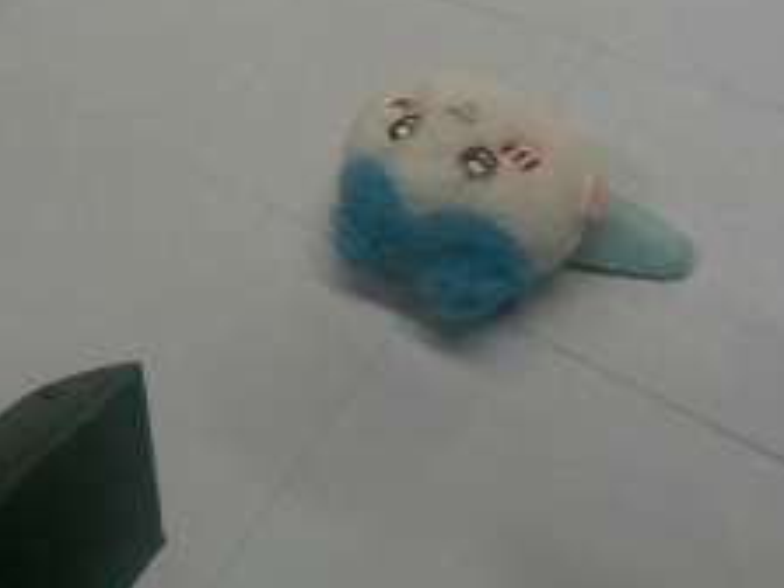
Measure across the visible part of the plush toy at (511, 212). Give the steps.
Physical size ≈ 5.3 cm
Endpoints: (452, 323), (562, 120)
Size in the image = √((562 - 452)² + (323 - 120)²) = 231 px
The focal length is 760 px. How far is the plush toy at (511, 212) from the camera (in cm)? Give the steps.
Depth = focal length × physical size / size in the image = 760 × 5.3 / 231 = 17.4 cm
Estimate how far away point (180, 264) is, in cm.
20.7
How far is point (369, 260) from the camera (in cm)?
18.3
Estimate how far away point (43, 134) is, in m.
0.24
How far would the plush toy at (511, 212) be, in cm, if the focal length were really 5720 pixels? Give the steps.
Depth = focal length × physical size / size in the image = 5720 × 5.3 / 231 = 131.2 cm
